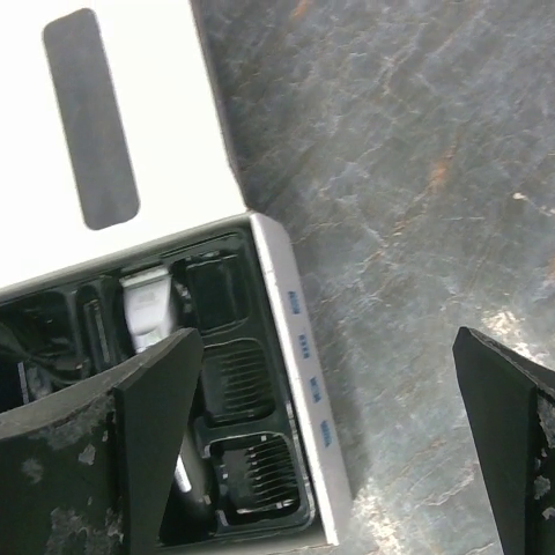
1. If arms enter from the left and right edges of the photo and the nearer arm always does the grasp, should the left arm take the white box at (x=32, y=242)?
yes
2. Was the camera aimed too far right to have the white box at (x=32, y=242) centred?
yes
